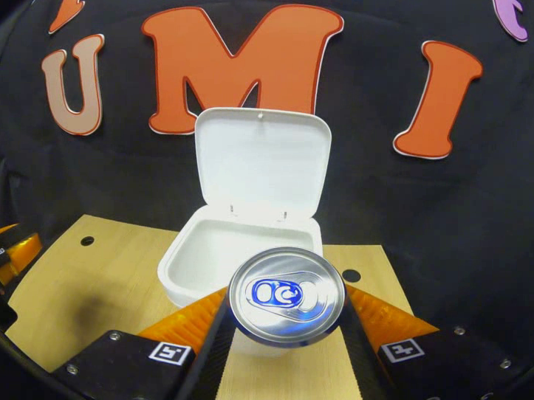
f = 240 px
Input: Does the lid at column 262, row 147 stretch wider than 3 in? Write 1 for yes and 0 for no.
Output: 1
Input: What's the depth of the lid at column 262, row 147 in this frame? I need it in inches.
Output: 12.2
